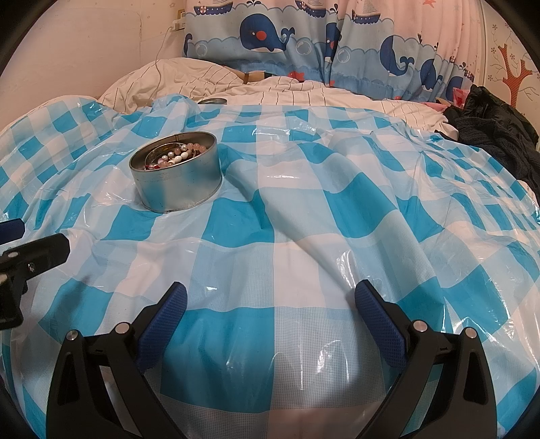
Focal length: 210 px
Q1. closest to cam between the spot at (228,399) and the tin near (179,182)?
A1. The spot at (228,399)

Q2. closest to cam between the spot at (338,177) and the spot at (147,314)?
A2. The spot at (147,314)

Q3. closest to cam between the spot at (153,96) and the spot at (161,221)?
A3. The spot at (161,221)

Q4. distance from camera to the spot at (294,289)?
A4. 0.113 m

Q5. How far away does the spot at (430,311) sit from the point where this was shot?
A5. 0.083 m

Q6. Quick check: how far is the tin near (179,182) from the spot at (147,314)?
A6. 0.126 m

